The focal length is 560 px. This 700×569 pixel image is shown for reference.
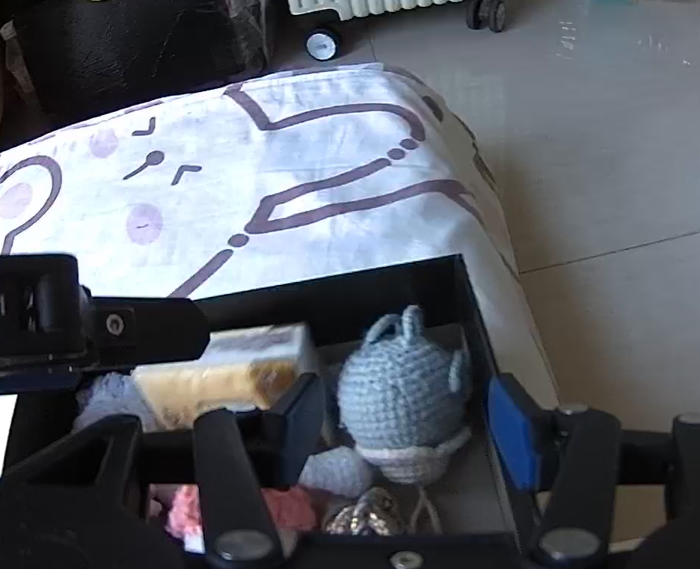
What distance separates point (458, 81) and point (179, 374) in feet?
2.10

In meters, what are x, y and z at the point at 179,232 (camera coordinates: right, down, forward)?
(-0.115, -0.033, 0.362)

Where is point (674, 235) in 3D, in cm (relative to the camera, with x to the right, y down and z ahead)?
(32.6, -4.6, 49.3)

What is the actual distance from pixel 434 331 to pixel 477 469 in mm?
63

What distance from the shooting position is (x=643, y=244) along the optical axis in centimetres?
49.5

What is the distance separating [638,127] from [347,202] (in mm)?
460

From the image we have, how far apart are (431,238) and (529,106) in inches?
17.34

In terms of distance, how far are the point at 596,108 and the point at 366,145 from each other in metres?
0.42

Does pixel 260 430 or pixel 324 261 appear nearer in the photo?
pixel 260 430

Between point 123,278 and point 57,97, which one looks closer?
point 123,278

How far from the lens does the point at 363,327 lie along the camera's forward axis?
0.794ft

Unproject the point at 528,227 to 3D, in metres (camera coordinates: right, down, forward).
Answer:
(0.179, -0.056, 0.539)

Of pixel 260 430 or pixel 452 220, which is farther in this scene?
pixel 452 220

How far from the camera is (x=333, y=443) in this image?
9.03 inches

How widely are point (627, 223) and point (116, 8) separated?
738 millimetres

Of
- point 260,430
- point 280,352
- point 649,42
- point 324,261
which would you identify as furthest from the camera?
point 649,42

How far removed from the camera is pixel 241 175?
389 millimetres

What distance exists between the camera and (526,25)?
2.646 feet

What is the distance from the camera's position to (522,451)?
3.90 inches

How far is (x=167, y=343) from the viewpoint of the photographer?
0.446ft

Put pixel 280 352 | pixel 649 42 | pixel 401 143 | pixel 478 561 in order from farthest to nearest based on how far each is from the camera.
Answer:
1. pixel 649 42
2. pixel 401 143
3. pixel 280 352
4. pixel 478 561

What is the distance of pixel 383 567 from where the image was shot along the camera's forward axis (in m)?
0.06

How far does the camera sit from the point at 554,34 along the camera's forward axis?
0.78m
